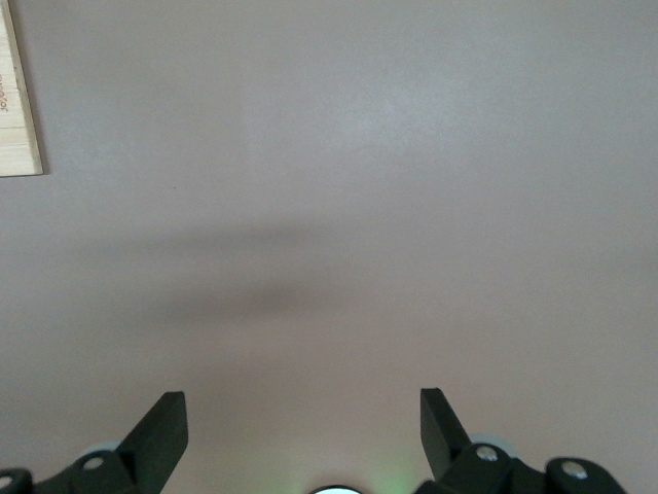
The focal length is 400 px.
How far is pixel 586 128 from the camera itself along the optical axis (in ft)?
1.817

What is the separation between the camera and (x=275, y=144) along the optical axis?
56.0 centimetres

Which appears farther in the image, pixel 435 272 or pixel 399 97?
pixel 435 272

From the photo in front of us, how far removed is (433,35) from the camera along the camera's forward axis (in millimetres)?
530

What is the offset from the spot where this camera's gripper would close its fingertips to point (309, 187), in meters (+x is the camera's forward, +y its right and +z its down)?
(0.409, -0.020, -0.147)

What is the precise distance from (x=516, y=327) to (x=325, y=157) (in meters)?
0.392

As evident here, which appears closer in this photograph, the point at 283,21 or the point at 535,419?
the point at 283,21

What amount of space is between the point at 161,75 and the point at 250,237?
252 millimetres

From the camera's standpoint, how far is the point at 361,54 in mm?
535

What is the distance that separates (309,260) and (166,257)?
0.216 metres

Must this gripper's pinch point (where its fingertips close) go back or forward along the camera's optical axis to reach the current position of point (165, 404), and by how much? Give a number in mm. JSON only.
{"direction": "back", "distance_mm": 30}

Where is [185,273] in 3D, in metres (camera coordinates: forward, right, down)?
(0.599, -0.220, 0.037)

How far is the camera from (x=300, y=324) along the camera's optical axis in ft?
2.019

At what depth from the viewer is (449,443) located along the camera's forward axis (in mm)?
114

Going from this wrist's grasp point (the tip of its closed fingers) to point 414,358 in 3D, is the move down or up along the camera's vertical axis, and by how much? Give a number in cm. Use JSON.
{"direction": "down", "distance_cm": 11.4}

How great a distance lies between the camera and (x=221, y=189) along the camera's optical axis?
0.573m

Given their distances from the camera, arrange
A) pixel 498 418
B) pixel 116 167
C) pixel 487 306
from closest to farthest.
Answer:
pixel 116 167, pixel 487 306, pixel 498 418

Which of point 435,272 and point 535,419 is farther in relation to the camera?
point 535,419

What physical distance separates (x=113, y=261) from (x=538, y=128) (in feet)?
2.124

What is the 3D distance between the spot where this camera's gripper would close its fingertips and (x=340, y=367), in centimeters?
48.5

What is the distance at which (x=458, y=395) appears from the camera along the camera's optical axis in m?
0.640

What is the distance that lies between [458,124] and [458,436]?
51.4cm

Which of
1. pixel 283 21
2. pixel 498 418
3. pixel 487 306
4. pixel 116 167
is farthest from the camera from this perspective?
pixel 498 418

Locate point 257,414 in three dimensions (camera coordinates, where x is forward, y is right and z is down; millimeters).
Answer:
(648, -121, 271)

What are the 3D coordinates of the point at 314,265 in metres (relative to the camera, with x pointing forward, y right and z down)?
(0.596, -0.026, 0.024)

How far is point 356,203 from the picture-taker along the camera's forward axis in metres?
0.577

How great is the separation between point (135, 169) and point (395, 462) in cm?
62.1
